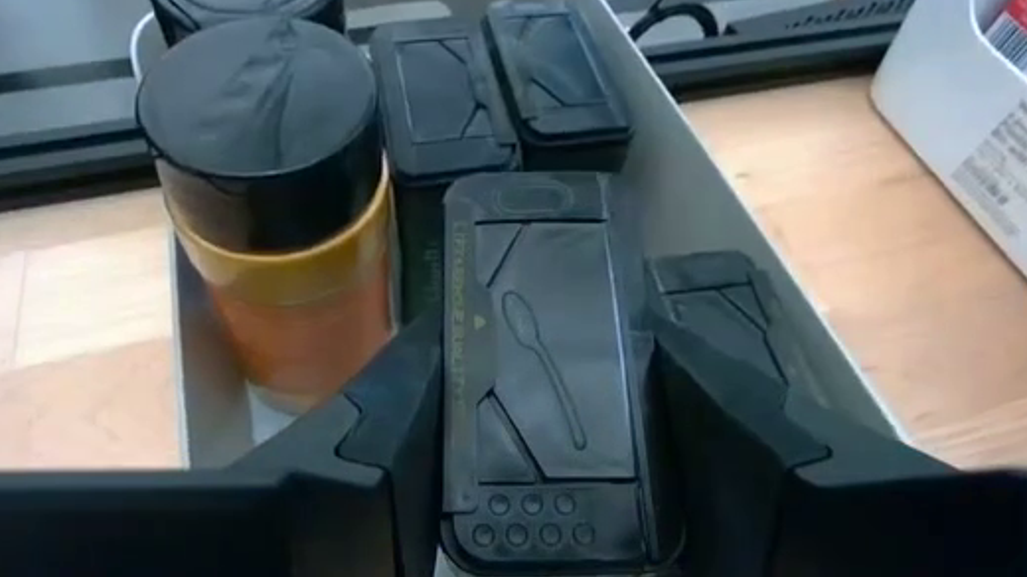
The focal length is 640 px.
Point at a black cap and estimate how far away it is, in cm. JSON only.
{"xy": [257, 97], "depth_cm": 11.7}
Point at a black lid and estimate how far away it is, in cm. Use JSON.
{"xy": [563, 99], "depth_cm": 16.4}
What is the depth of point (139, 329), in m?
0.21
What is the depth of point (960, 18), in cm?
24.9
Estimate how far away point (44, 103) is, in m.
1.42
